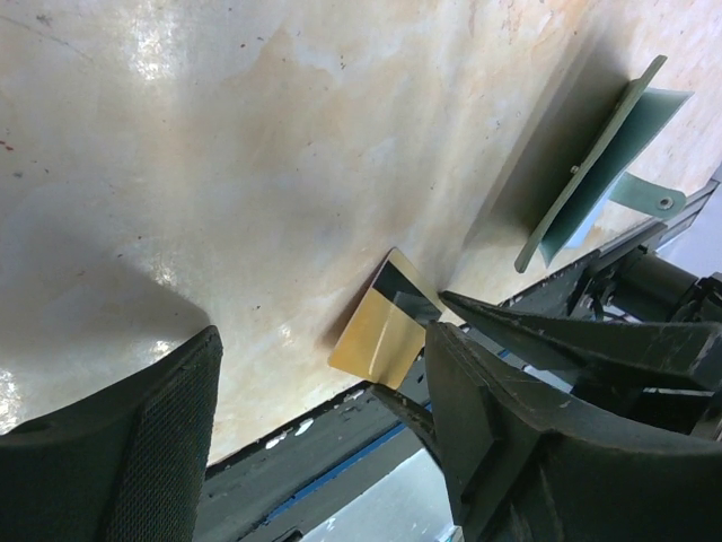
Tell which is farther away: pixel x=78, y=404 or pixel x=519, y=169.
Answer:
pixel x=519, y=169
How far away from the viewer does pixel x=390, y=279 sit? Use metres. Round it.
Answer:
0.21 meters
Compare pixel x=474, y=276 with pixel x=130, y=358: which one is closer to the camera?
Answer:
pixel x=130, y=358
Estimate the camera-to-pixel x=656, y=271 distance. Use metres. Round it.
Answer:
0.47 meters
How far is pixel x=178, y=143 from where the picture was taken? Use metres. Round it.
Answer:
0.11 meters
